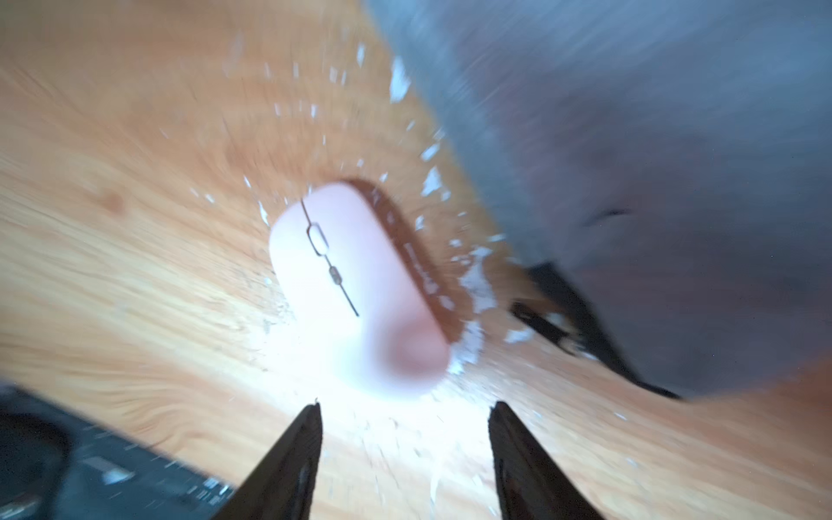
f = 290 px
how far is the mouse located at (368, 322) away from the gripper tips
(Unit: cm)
5.1 centimetres
